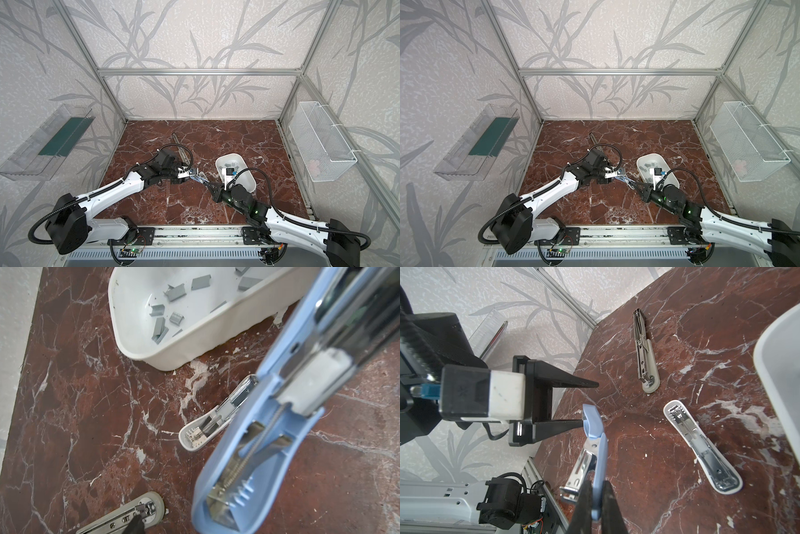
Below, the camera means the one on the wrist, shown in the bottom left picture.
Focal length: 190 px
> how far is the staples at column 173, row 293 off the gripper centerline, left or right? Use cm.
left 1.4 cm
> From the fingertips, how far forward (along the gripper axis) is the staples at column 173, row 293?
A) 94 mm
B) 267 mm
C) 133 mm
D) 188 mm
B
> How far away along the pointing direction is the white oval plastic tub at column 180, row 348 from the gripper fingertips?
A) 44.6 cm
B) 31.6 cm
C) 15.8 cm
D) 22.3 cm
C
